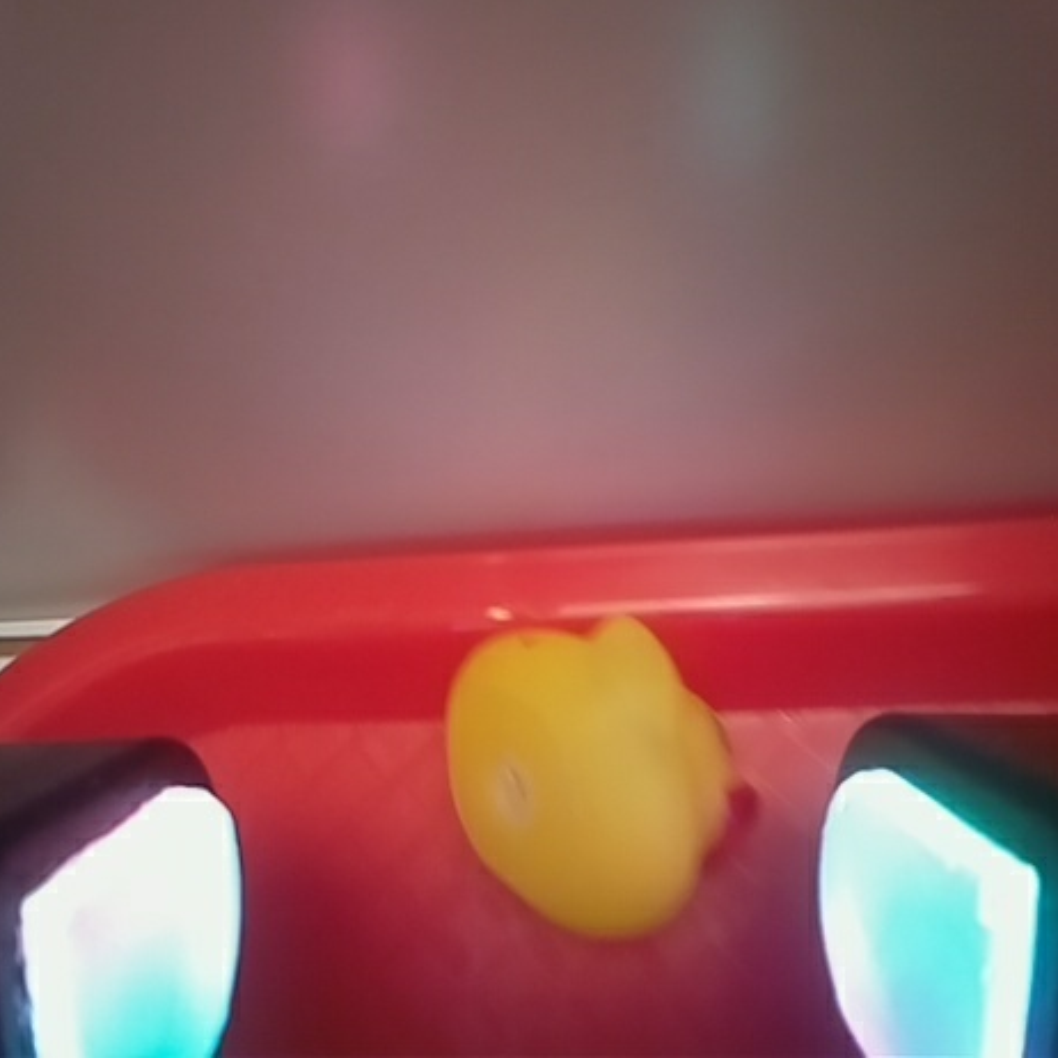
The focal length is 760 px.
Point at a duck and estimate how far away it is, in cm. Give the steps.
Pixel: (587, 772)
Edges: (573, 635), (611, 937)
Apparent size = √((611 − 573)² + (937 − 635)²) = 304 px
Physical size ≈ 3.2 cm
Distance from the camera = focal length × physical size / apparent size = 760 × 3.2 / 304 = 8.0 cm
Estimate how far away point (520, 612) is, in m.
0.10
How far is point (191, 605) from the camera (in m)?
0.11
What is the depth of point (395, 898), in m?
0.09
